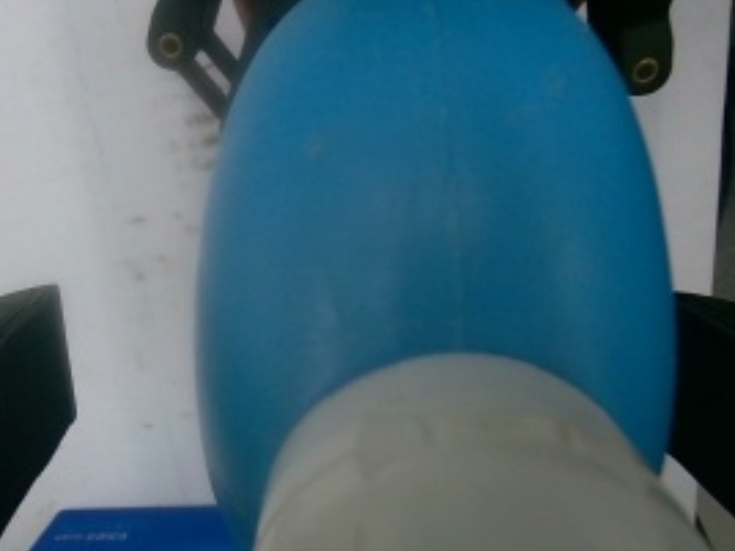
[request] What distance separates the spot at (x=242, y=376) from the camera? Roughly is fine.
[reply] 8cm.
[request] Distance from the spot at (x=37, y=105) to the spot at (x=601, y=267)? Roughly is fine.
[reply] 30cm.
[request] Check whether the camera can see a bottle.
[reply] Yes.
